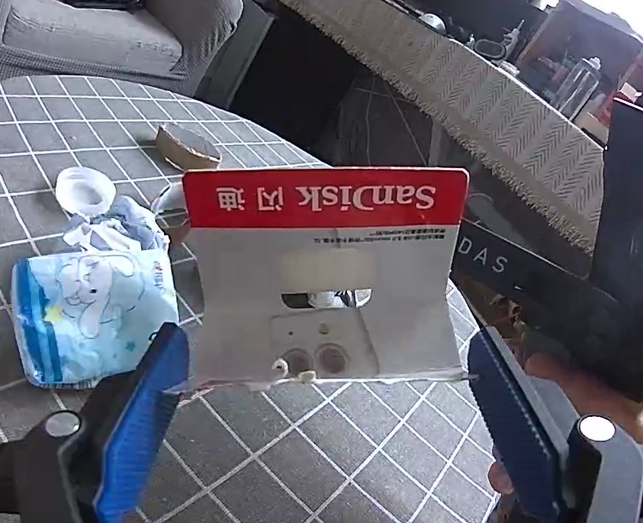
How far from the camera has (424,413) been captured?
290mm

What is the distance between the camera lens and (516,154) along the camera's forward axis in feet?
2.85

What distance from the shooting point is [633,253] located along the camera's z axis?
0.496 ft

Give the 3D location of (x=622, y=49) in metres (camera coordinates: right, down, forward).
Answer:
(0.771, -0.517, 0.920)

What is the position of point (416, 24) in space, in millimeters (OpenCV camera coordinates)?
(242, -592, 1058)

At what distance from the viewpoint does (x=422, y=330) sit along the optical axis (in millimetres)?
130

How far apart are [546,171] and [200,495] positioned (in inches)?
33.32

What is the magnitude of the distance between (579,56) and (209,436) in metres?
1.29

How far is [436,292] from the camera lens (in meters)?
0.13

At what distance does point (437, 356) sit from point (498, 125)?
2.953 ft

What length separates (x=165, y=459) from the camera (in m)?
0.18

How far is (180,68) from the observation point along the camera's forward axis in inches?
43.95

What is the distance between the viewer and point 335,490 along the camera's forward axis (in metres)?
0.21

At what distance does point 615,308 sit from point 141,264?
7.85 inches

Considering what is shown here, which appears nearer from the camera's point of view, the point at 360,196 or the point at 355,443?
the point at 360,196

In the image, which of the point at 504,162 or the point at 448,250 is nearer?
the point at 448,250

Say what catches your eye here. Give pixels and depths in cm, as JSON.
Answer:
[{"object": "crumpled paper ball", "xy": [118, 231], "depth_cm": 22.3}, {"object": "cartoon-printed tissue pack", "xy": [95, 315], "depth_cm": 18.6}, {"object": "round checked table", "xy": [332, 483], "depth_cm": 21.8}, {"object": "torn SanDisk packaging card", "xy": [324, 262], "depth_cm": 12.8}]

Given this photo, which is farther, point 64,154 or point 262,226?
point 64,154
